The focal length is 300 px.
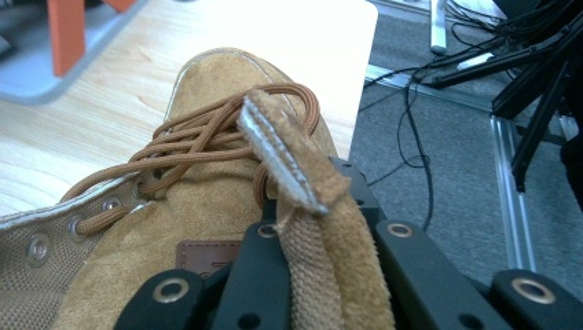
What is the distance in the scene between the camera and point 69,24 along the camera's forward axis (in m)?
0.267

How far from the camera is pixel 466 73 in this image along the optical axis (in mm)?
1161

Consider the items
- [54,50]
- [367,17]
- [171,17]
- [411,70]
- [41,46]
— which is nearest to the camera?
[54,50]

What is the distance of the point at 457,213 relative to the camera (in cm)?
96.8

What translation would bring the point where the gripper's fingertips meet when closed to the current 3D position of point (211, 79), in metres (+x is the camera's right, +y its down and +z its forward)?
(-0.070, -0.073, 0.118)

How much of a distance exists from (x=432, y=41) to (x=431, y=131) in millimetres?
523

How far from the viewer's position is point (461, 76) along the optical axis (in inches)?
46.16

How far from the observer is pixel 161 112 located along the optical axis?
281 millimetres

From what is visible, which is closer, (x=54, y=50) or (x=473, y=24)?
(x=54, y=50)

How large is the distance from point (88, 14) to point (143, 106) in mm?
146

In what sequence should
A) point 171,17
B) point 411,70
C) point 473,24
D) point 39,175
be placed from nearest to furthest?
point 39,175 → point 171,17 → point 411,70 → point 473,24

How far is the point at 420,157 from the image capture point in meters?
1.065

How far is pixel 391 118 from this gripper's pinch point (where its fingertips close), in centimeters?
110.9

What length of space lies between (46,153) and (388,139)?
101.7 cm

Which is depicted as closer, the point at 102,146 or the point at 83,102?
the point at 102,146

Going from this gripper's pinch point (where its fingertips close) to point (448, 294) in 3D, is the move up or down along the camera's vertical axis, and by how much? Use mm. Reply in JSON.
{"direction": "down", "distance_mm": 17}

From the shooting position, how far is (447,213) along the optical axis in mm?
965

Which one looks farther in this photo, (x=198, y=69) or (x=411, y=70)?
(x=411, y=70)

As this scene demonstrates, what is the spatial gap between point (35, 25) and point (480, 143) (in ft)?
4.200

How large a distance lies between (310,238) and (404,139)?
1.120 metres

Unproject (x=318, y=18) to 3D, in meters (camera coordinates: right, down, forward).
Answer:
(0.035, -0.188, 0.384)

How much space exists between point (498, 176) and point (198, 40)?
112.4cm

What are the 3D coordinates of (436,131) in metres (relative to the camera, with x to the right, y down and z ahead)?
(0.553, -0.126, 1.131)

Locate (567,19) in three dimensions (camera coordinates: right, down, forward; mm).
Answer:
(1003, -525, 1083)

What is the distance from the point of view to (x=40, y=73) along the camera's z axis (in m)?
0.277

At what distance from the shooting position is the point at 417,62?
4.343 ft

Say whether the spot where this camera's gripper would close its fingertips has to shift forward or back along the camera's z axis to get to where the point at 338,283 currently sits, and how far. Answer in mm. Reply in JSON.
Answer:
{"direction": "back", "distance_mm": 52}
